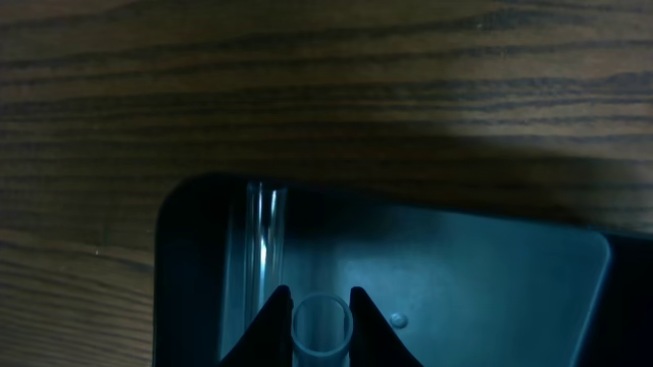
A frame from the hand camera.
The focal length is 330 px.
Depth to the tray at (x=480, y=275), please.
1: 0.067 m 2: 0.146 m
2: 0.146 m
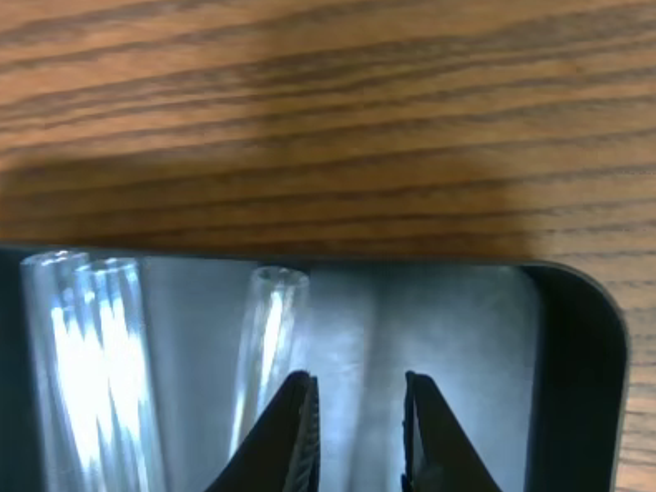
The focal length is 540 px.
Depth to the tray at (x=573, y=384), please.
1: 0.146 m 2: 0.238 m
1: 0.146 m
